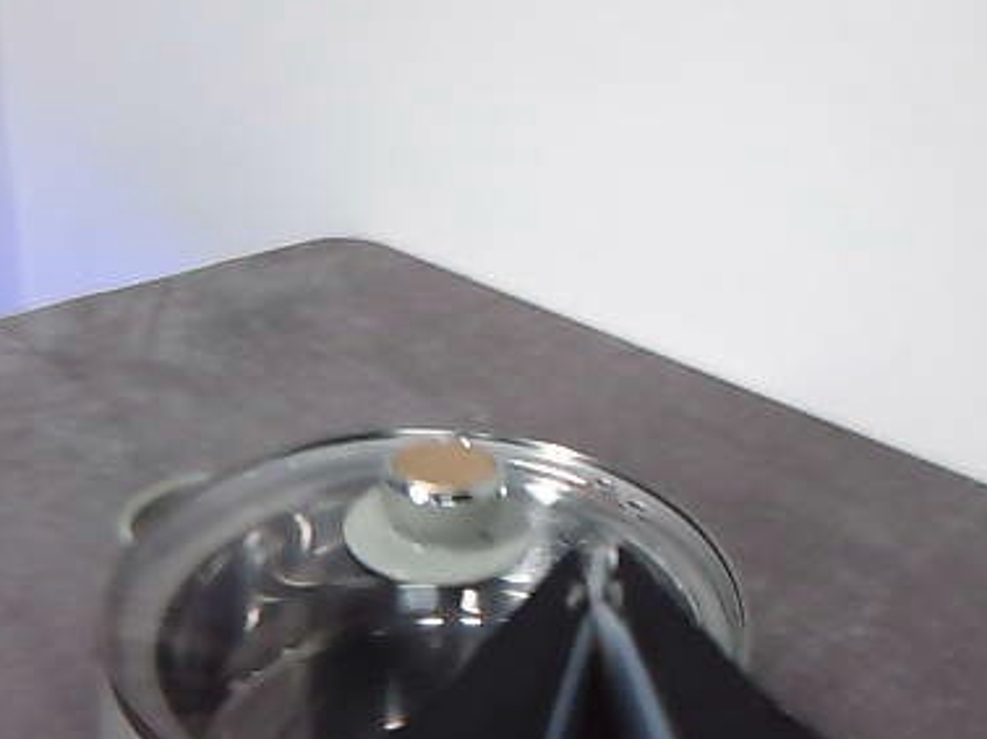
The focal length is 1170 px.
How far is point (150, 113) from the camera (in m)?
1.284
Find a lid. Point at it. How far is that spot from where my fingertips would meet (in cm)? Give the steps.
Where the fingertips would meet: at (596, 578), depth ≈ 13.4 cm
Lid: at (306, 604), depth ≈ 53.6 cm
Ahead = object depth - fingertip depth = 53.6 - 13.4 = 40.2 cm
Right of the fingertips ≈ -13.2 cm
Down from the fingertips ≈ 8.9 cm
Distance = √(ahead² + right² + down²) = √(40.2² + (-13.2)² + 8.9²) = 43.2 cm
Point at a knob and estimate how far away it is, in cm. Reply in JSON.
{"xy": [445, 492], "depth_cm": 41.1}
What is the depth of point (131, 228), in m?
1.373
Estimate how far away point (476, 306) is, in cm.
104.9
